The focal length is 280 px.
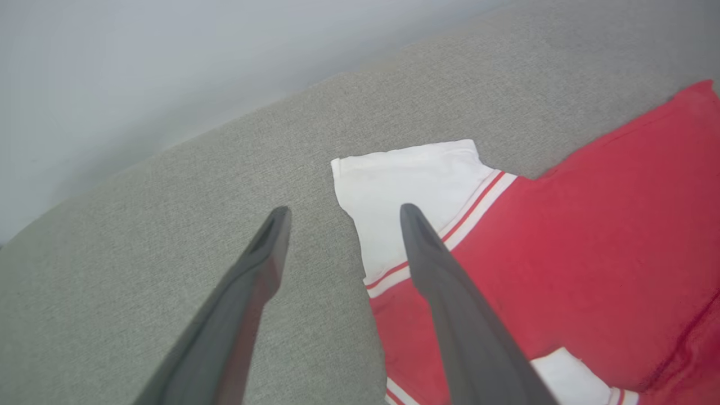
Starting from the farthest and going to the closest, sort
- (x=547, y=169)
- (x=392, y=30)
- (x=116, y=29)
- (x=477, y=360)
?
(x=392, y=30), (x=116, y=29), (x=547, y=169), (x=477, y=360)

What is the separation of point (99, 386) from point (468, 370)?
31.9cm

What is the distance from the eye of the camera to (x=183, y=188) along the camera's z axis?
284 mm

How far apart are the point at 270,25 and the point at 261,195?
0.269m

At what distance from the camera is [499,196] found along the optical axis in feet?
0.833

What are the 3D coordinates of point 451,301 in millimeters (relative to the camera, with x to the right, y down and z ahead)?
(24, 28, 70)

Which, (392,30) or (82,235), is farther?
(392,30)

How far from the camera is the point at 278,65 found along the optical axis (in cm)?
44.5

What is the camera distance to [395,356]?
0.687ft

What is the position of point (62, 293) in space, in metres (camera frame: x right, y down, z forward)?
(-0.289, 0.100, 0.248)

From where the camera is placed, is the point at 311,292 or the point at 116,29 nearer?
the point at 311,292

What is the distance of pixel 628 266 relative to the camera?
0.738 ft

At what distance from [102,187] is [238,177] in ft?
0.543

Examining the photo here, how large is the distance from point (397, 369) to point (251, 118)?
0.296 metres

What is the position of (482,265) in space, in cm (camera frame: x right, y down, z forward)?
(10.6, 6.3, 23.3)

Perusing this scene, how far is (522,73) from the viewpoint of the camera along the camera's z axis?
31.1cm

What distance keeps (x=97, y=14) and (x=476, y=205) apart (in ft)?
1.499

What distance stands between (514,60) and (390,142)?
19.0 centimetres

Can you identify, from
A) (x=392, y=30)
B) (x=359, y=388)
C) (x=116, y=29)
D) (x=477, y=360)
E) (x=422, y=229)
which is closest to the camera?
(x=477, y=360)

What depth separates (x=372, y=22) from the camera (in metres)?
0.449

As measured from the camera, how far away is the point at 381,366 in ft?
0.693

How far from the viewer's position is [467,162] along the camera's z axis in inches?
10.45

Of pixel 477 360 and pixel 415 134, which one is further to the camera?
pixel 415 134
